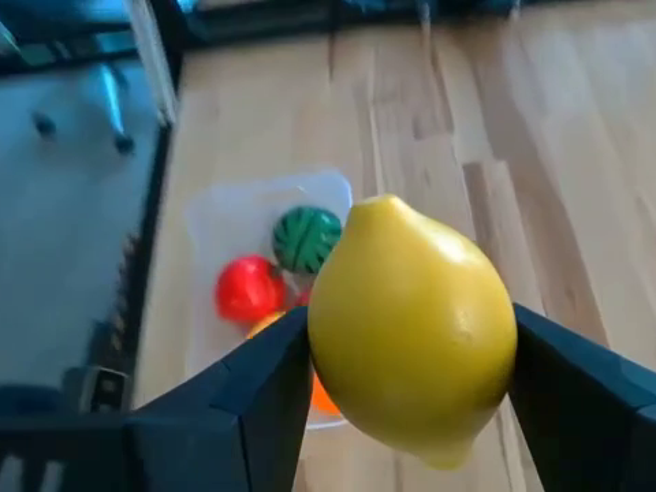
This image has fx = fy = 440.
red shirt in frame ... no
